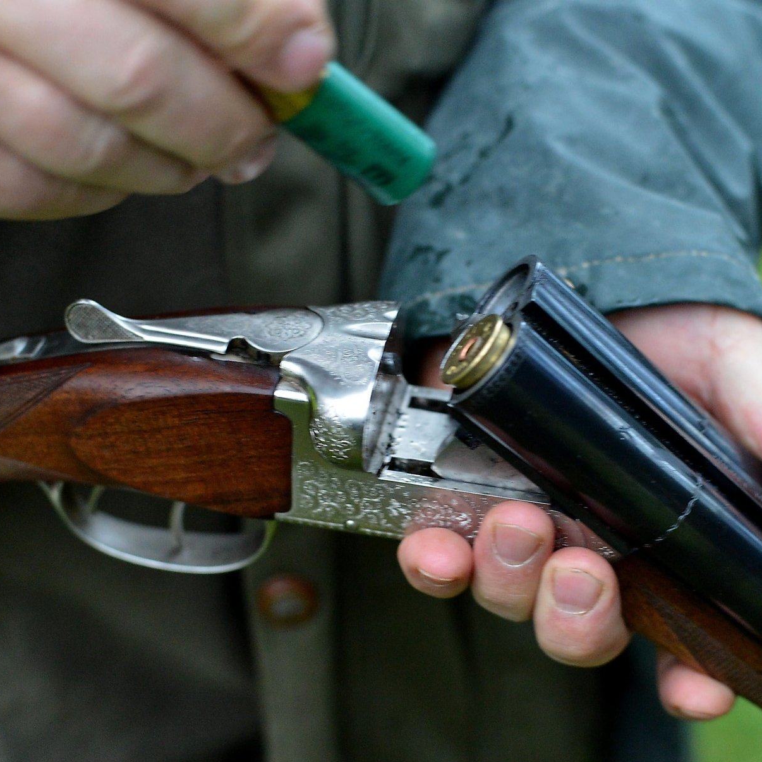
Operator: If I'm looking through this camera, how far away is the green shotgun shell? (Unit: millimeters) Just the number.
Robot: 425
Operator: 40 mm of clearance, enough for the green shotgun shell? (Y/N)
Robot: Y.
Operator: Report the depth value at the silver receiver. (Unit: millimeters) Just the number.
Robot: 453
